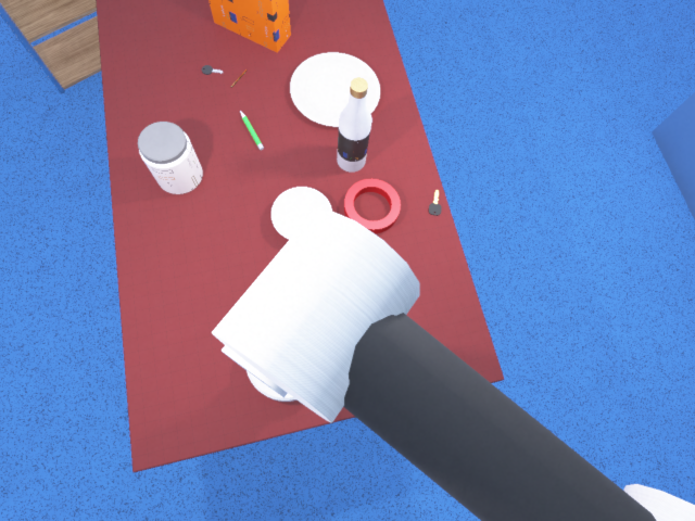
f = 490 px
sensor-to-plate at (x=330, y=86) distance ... 1076 mm
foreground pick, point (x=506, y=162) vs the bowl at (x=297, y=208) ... The bowl at (x=297, y=208)
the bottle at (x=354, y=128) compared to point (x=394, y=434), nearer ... Point (x=394, y=434)
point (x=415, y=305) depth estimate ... 919 mm
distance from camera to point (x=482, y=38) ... 2003 mm
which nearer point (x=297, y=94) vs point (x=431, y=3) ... Point (x=297, y=94)
